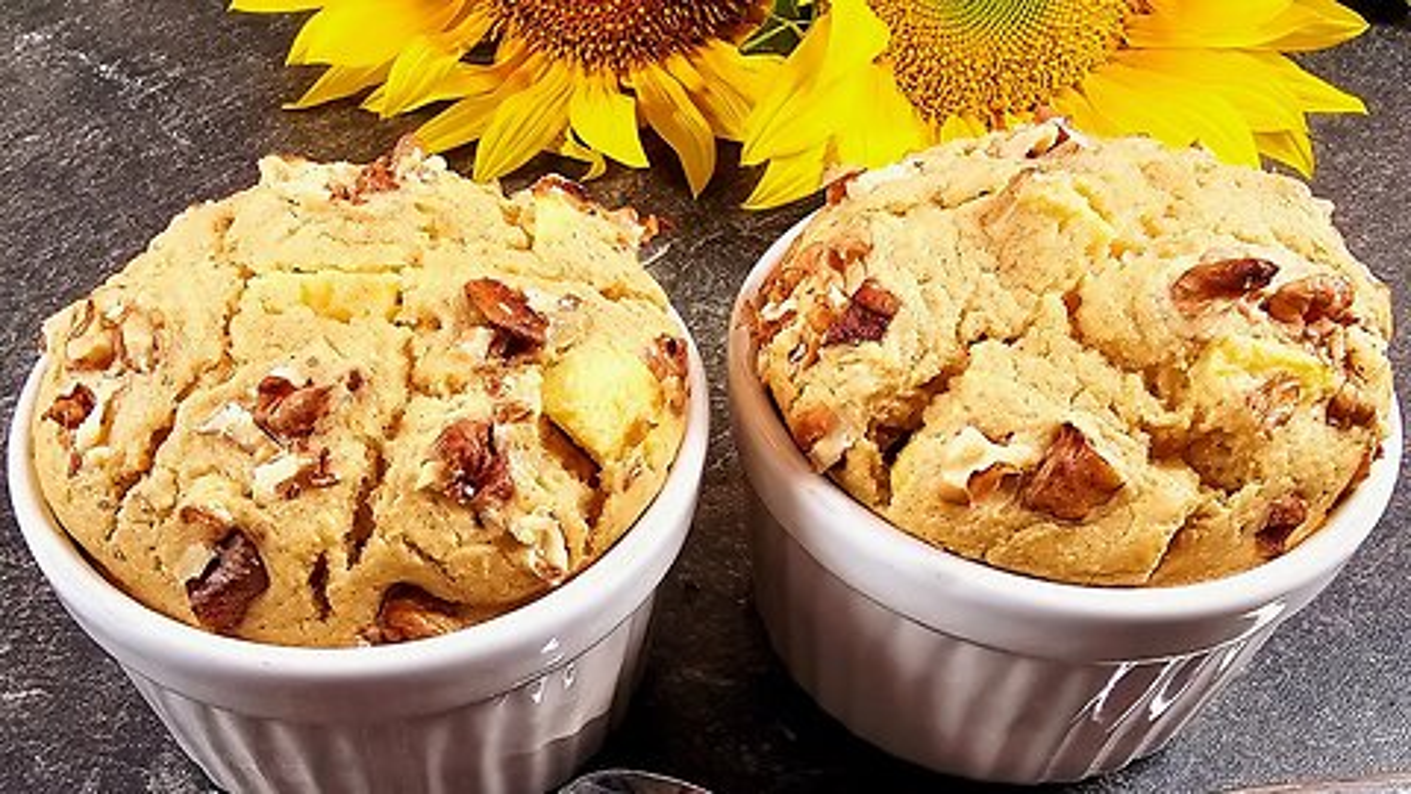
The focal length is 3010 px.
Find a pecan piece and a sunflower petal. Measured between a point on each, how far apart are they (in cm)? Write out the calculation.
Pecan piece: at (1221, 280), depth ≈ 39.0 cm
Sunflower petal: at (677, 124), depth ≈ 52.4 cm
Difference in the image plane ≈ 7.9 cm
Depth difference = 52.4 - 39.0 = 13.4 cm
Total distance = √(difference in the image plane² + depth difference²) = √(7.9² + 13.4²) = 15.6 cm
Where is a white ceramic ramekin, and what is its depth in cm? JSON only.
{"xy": [997, 624], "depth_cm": 38.8}
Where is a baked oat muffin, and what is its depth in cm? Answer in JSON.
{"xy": [363, 404], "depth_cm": 38.5}
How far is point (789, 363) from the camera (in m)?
0.402
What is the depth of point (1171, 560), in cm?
38.7
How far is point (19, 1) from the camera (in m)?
0.591
